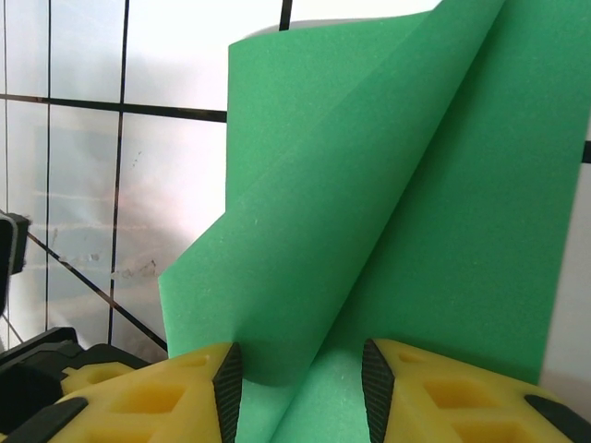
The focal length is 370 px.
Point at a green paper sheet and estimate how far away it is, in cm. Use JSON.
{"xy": [339, 108], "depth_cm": 8.6}
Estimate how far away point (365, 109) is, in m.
0.084
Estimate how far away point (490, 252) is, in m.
0.076
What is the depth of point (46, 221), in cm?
25.1
